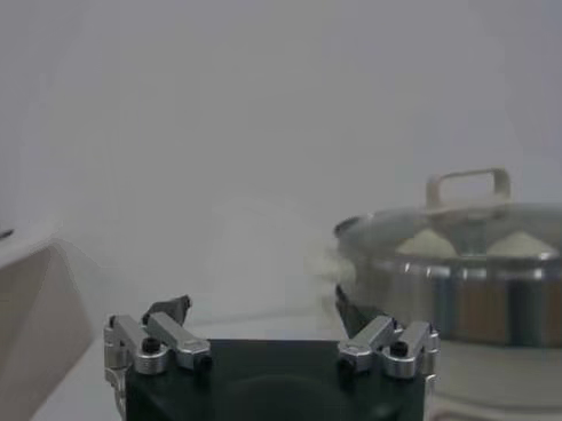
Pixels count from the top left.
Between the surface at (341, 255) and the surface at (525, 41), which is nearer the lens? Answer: the surface at (341, 255)
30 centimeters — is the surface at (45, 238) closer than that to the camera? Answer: no
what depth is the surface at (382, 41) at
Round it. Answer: approximately 70 centimeters
